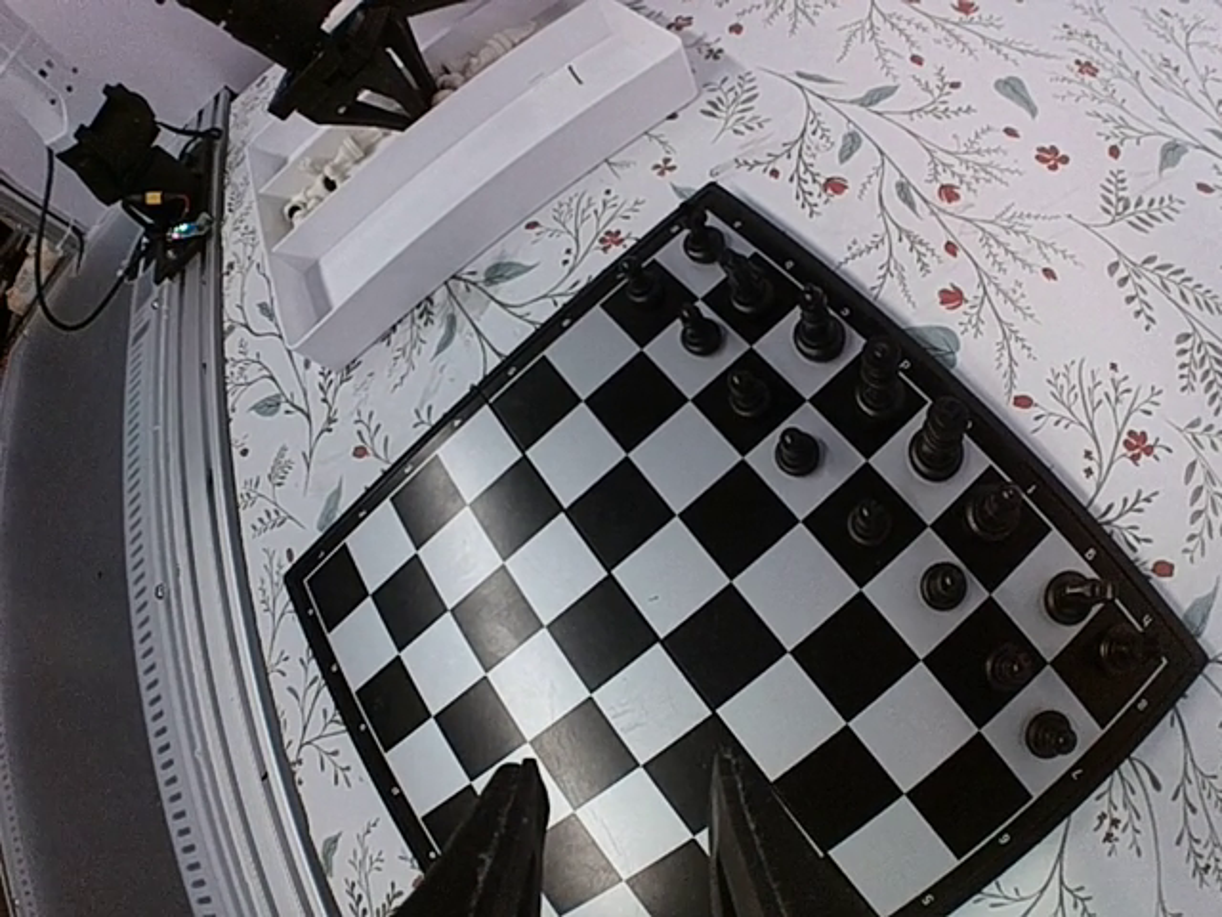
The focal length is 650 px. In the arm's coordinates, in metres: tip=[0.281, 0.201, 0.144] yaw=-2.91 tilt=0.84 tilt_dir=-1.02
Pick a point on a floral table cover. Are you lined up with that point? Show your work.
Floral table cover: at (1003, 163)
Going straight down, the gripper lands at: (744, 725)
Error right in the picture ≈ 0.146 m
Error up in the picture ≈ 0.222 m
Picture right, in the arm's axes = (cos(yaw), sin(yaw)) = (cos(-2.91), sin(-2.91)) = (-0.973, -0.230)
Picture up, in the arm's axes = (-sin(yaw), cos(yaw)) = (0.230, -0.973)
Move = error right · picture right + error up · picture up = 0.146 · (-0.973, -0.230) + 0.222 · (0.230, -0.973) = (-0.091, -0.250) m
Target = tip + move = (0.281, 0.201) + (-0.091, -0.250) = (0.190, -0.049) m
Length of the move = √((-0.091)² + (-0.250)²) = 0.266 m
Lined up (within 0.02 m)? 0.266 ≥ 0.02, so no
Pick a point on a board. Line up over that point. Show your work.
Board: at (587, 583)
Going straight down, the gripper lands at: (744, 725)
Error right in the picture ≈ -0.055 m
Error up in the picture ≈ 0.053 m
Picture right, in the arm's axes = (cos(yaw), sin(yaw)) = (cos(-2.91), sin(-2.91)) = (-0.973, -0.230)
Picture up, in the arm's axes = (-sin(yaw), cos(yaw)) = (0.230, -0.973)
Move = error right · picture right + error up · picture up = -0.055 · (-0.973, -0.230) + 0.053 · (0.230, -0.973) = (0.066, -0.039) m
Target = tip + move = (0.281, 0.201) + (0.066, -0.039) = (0.347, 0.162) m
Length of the move = √(0.066² + (-0.039)²) = 0.077 m
Lined up to begin with (within 0.02 m)? 0.077 ≥ 0.02, so no
